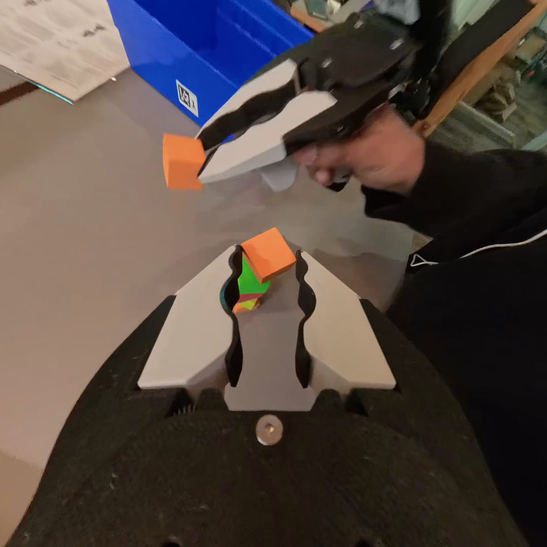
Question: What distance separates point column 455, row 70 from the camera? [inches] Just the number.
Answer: 57.8

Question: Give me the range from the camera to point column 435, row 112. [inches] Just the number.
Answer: 83.5

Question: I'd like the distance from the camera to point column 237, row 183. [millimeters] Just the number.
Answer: 340

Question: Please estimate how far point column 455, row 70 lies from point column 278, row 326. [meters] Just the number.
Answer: 2.152

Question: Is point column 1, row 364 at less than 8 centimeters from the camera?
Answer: No.

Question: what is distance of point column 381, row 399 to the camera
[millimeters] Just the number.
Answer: 60

